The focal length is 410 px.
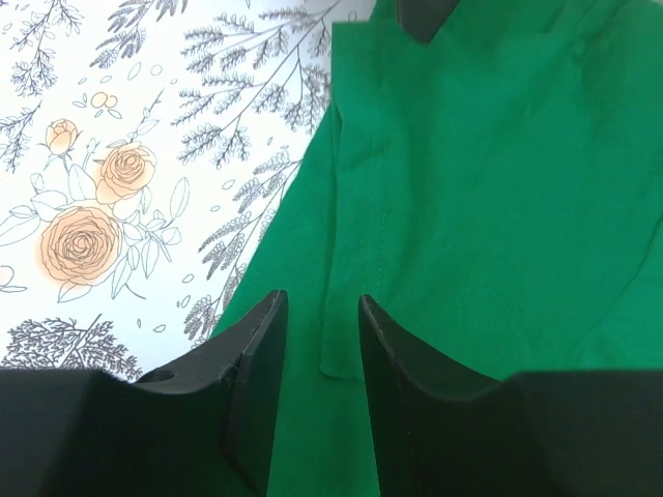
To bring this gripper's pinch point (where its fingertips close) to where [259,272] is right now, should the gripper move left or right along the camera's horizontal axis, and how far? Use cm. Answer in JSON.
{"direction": "left", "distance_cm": 2.6}

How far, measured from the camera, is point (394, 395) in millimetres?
67

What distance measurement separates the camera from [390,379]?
72mm

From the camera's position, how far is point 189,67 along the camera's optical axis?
0.677 feet

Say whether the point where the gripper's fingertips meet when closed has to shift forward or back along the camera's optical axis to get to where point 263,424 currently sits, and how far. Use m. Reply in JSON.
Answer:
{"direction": "back", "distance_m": 0.053}

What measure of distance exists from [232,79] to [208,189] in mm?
60

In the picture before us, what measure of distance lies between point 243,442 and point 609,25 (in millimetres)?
242

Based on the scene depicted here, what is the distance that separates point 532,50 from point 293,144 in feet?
0.404

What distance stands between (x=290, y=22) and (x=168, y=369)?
196 mm

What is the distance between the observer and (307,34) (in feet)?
0.688

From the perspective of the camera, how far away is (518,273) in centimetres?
17.1

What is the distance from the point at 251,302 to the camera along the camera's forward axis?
0.174 metres

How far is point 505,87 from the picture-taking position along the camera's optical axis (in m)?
0.190

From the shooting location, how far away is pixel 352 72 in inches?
7.83

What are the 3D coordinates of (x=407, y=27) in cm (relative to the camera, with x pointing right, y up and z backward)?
(3.1, 8.1, -14.6)

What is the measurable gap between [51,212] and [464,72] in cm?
20.8

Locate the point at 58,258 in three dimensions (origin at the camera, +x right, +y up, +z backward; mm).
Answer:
(-122, -3, -186)

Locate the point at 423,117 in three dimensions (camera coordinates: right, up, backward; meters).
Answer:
(0.047, 0.064, -0.191)

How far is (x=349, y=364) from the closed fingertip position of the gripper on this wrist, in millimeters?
35

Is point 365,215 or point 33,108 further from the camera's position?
point 33,108

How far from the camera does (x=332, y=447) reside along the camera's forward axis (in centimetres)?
16.1

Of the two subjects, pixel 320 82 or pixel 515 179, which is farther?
pixel 320 82

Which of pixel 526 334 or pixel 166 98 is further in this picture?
pixel 166 98

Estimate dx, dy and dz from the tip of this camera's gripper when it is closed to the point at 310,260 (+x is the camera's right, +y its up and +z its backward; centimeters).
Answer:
(-0.4, 1.4, -2.8)

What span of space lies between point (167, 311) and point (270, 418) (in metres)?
0.091
